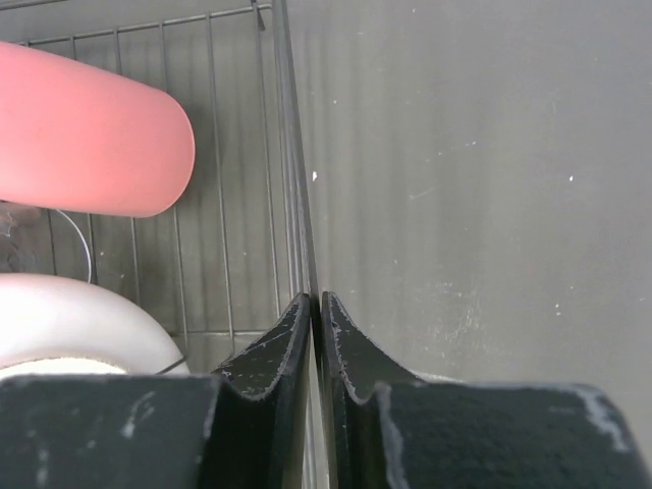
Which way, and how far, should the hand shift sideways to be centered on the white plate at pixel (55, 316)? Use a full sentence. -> The horizontal offset in the image from the tool tip to the white plate is 118 mm left.
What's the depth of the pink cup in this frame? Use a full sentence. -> Measured from the camera, the pink cup is 177 mm away.
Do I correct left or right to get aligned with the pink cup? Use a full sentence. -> In the photo, the pink cup is found to the left of the gripper.
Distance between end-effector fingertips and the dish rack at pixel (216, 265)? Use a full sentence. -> Measured at the fingertips, my distance to the dish rack is 139 mm.
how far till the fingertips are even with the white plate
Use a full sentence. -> Depth-wise, along the approach, the white plate lies in front of the fingers by 10 mm.
